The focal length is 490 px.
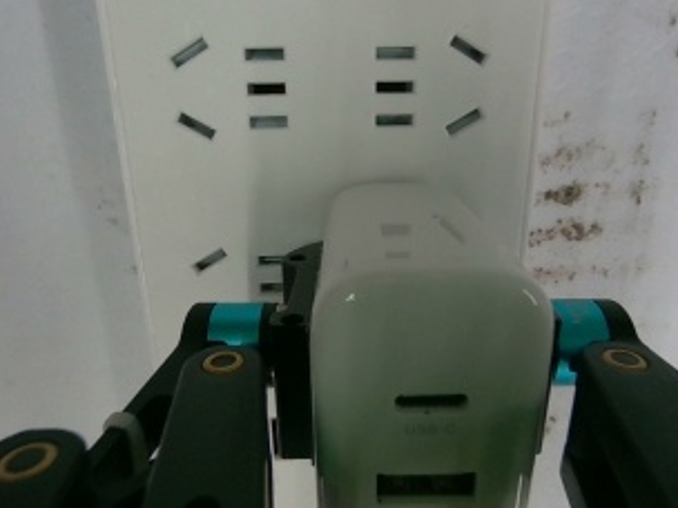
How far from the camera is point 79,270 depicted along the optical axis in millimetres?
135

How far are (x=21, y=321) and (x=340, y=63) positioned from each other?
117 millimetres

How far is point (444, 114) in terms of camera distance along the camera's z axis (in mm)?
98

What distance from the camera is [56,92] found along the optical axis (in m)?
0.12

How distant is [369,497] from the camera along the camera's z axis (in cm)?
6.5

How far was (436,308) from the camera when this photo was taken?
0.06m

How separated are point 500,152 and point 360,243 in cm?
5.3

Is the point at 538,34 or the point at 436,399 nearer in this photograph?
the point at 436,399

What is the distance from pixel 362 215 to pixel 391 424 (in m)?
0.03

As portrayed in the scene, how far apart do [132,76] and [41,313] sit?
8.2 centimetres

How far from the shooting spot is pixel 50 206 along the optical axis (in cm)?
12.9

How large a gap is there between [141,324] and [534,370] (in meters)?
0.12

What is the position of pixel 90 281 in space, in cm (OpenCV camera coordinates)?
(-7.0, 0.8, 13.6)

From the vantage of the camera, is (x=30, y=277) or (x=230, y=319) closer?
(x=230, y=319)

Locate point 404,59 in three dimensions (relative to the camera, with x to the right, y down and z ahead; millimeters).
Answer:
(13, -38, 94)

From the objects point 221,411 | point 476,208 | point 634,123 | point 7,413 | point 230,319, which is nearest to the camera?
point 221,411

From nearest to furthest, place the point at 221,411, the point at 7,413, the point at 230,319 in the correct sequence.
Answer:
the point at 221,411
the point at 230,319
the point at 7,413

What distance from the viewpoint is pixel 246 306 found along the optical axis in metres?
0.09

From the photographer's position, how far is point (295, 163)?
0.10 m

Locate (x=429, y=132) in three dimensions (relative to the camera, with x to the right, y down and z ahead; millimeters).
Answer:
(18, -25, 99)

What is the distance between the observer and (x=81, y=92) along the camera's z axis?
0.12 meters

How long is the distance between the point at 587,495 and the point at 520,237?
0.179 ft

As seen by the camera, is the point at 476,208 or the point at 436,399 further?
the point at 476,208
